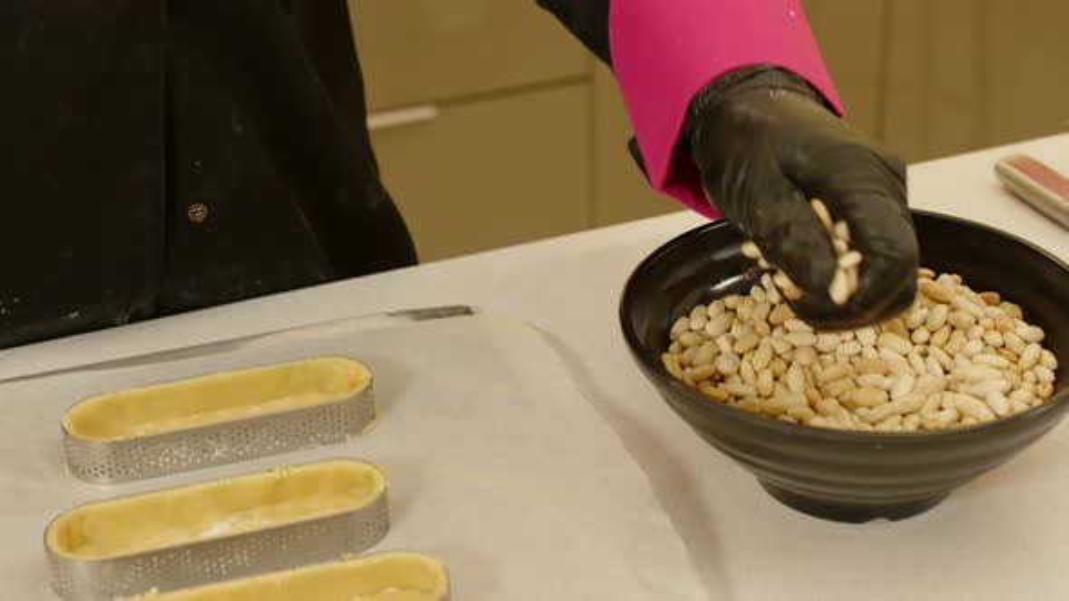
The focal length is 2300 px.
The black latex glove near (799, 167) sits 100.7cm from the camera.
